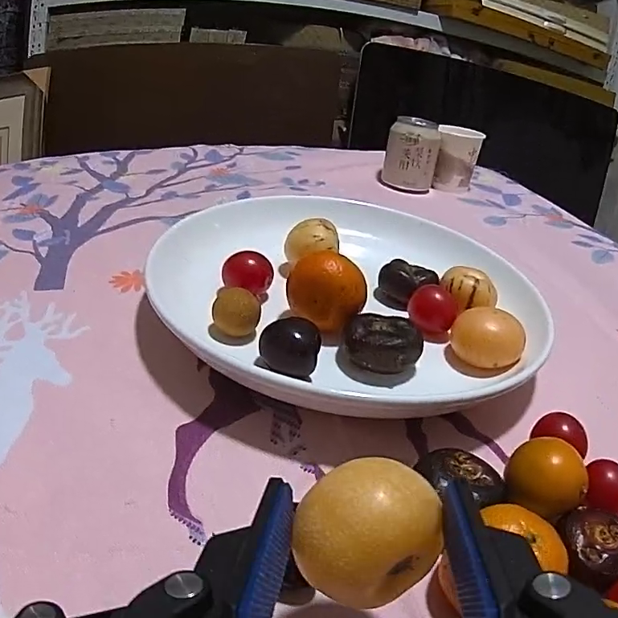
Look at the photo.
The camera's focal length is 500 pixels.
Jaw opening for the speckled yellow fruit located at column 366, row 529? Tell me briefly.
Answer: About 40 millimetres, judging by the image.
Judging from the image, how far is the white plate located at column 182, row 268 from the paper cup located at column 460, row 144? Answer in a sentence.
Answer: They're about 432 millimetres apart.
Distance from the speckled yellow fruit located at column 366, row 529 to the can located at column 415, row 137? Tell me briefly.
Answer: 543 millimetres or so.
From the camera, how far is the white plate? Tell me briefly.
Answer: 294 millimetres from the camera.
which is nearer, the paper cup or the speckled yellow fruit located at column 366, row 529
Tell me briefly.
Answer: Should be the speckled yellow fruit.
